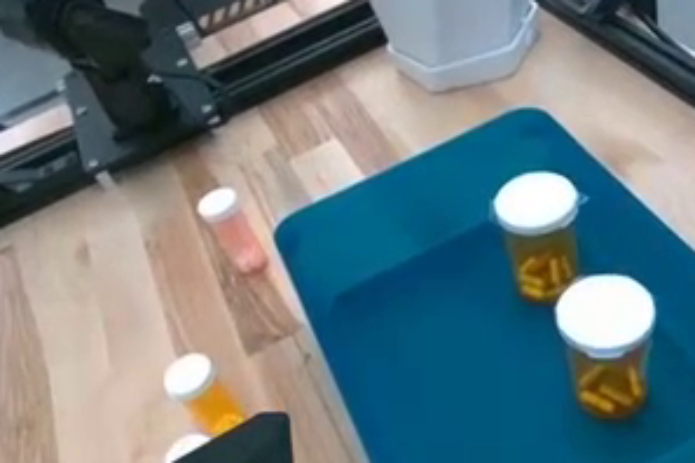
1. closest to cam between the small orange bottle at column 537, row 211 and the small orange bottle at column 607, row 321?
The small orange bottle at column 607, row 321 is closer to the camera.
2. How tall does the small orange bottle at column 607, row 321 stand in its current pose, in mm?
I'd say 73 millimeters.
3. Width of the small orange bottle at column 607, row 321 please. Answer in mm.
Roughly 37 millimeters.
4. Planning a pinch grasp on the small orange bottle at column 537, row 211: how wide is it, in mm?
38 millimeters, roughly.
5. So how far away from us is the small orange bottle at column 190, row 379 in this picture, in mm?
Its depth is about 409 millimeters.
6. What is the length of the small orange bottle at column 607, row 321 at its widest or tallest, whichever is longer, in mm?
close to 75 millimeters
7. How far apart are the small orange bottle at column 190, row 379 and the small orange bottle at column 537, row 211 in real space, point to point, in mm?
Approximately 209 millimeters.
